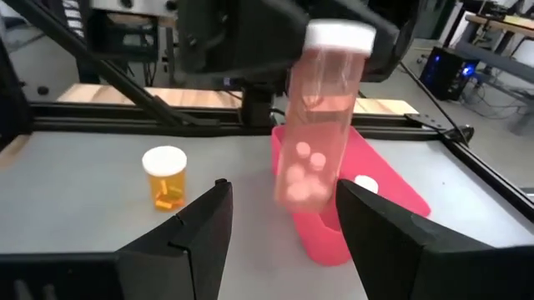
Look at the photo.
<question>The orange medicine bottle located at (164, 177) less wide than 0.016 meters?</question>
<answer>Nope</answer>
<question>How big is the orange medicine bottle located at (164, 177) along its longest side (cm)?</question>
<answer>Somewhere around 8 centimeters.</answer>
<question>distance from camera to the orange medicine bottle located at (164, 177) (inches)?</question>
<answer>Depth: 11 inches.</answer>
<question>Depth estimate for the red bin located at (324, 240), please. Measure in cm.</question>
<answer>The depth is 25 centimeters.</answer>
